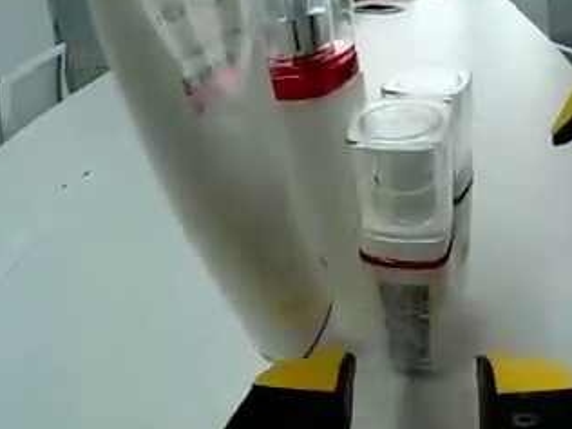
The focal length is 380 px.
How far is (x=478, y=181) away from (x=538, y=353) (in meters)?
0.149

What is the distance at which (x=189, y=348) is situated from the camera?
0.682 feet

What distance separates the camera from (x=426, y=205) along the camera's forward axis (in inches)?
3.89

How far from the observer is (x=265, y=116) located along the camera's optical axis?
11.4 centimetres

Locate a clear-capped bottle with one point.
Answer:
[404, 228]

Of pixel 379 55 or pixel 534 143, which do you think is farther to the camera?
pixel 379 55

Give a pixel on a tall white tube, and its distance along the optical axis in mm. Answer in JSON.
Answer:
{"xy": [192, 95], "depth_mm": 87}

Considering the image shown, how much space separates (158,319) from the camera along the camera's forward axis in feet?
0.757

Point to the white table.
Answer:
(38, 294)

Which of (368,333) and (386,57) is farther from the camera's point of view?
(386,57)

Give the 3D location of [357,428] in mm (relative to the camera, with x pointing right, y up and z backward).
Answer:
(25, -95, -149)

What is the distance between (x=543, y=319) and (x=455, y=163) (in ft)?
0.378

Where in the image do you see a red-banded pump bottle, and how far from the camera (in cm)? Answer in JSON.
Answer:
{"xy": [306, 58], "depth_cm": 12.8}

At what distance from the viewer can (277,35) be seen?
0.122 m

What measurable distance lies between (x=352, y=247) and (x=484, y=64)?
0.441 meters

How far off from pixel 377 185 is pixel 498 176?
0.208 meters

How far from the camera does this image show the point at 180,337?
0.707 ft

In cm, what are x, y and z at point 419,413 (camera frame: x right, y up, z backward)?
(5.2, -9.0, -14.6)

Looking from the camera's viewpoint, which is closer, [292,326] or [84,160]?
[292,326]

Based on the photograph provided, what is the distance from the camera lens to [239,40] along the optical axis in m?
0.100

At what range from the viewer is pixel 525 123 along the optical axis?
1.005 ft
